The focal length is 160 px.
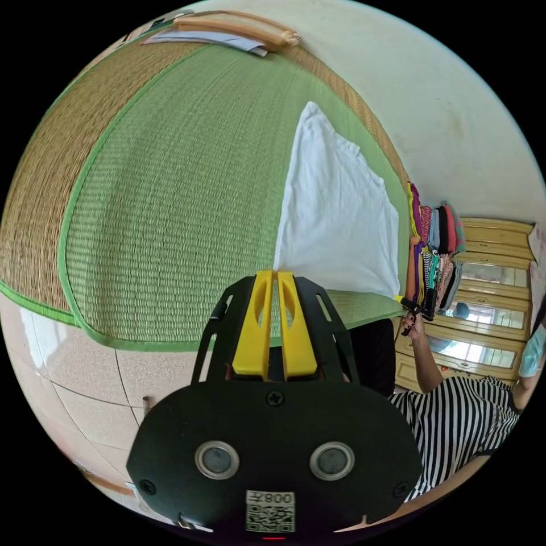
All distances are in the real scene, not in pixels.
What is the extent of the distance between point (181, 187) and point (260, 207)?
139 mm

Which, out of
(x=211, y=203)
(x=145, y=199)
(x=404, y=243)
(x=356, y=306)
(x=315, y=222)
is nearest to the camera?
(x=145, y=199)

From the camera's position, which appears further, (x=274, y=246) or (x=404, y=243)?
(x=404, y=243)

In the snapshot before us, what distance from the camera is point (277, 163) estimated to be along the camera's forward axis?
0.28 meters

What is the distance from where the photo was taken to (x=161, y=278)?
0.19 m

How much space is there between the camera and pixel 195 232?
0.697 feet

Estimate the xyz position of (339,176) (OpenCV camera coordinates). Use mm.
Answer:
(176, -282, 372)

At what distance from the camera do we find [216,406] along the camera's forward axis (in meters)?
0.04

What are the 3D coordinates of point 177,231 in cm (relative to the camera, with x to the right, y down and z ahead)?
(-14.1, -6.6, 19.6)

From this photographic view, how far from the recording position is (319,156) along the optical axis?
0.31 m

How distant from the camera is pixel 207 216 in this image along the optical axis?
0.723ft

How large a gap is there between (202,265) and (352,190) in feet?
1.52

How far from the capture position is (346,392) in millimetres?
47

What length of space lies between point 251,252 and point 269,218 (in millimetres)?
75

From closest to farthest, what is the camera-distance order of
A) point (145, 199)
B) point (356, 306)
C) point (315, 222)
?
point (145, 199) → point (315, 222) → point (356, 306)

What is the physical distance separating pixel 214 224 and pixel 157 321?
168 mm

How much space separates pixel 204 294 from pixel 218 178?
0.19m

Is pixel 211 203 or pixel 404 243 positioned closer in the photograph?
pixel 211 203

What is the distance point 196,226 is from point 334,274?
0.32 metres

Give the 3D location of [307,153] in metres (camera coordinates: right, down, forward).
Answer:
(0.073, -0.289, 0.302)

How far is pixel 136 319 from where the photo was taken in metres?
0.17

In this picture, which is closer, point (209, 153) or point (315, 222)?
point (209, 153)

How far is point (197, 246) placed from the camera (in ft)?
0.71
